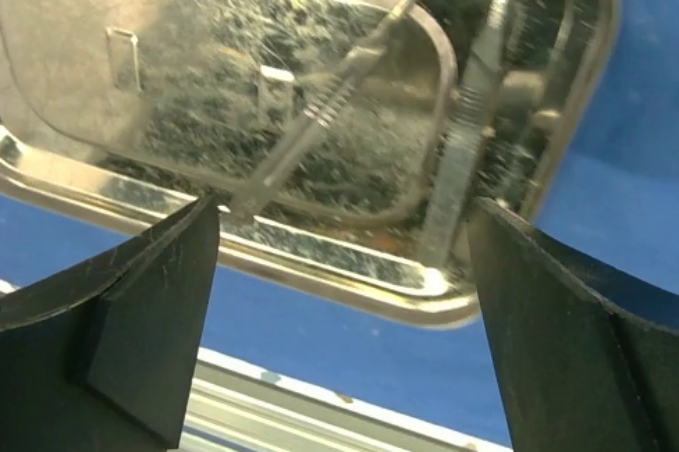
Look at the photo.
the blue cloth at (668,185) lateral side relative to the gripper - Right.
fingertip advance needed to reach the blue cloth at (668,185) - 0.5 in.
